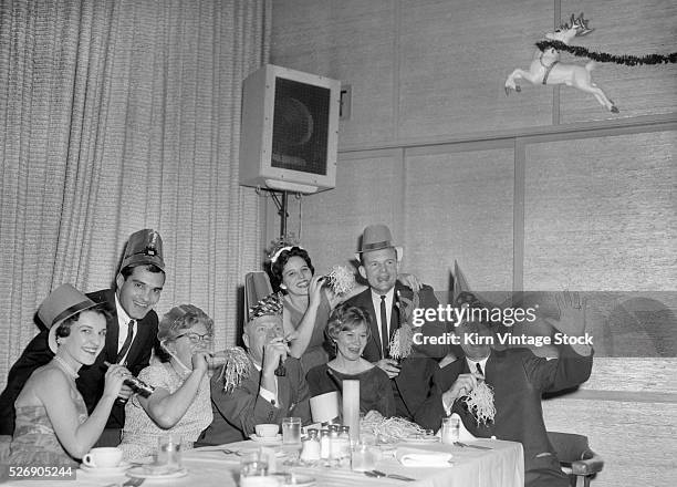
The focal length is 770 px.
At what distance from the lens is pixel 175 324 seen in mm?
3041

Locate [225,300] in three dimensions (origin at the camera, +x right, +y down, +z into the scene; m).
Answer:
(-0.73, 0.37, 4.99)

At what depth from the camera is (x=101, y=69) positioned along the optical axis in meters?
4.07

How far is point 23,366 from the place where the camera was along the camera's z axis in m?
2.95

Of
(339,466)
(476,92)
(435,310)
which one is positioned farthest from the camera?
(476,92)

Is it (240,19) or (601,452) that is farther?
(240,19)

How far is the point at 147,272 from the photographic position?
131 inches

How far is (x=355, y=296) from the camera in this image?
13.3 feet

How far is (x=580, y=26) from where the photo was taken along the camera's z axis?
14.6 feet

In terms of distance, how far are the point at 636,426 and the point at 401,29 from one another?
2.82 meters

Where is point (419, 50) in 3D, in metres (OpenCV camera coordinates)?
(0.52, -1.24, 4.96)

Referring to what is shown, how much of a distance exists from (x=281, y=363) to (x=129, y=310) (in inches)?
28.8

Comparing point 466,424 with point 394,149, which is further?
point 394,149

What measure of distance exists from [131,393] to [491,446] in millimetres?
1373

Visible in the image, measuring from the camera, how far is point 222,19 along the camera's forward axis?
504 cm

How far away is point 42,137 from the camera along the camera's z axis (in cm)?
379

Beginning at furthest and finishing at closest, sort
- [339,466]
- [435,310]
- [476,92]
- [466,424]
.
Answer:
[476,92]
[435,310]
[466,424]
[339,466]

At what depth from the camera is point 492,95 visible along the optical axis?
15.4 feet

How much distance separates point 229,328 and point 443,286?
1408mm

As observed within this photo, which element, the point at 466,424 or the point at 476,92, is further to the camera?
the point at 476,92

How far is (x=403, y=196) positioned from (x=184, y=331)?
7.54 ft

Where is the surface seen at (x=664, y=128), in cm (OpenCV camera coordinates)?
(179, -63, 423)

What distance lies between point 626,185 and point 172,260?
8.73ft
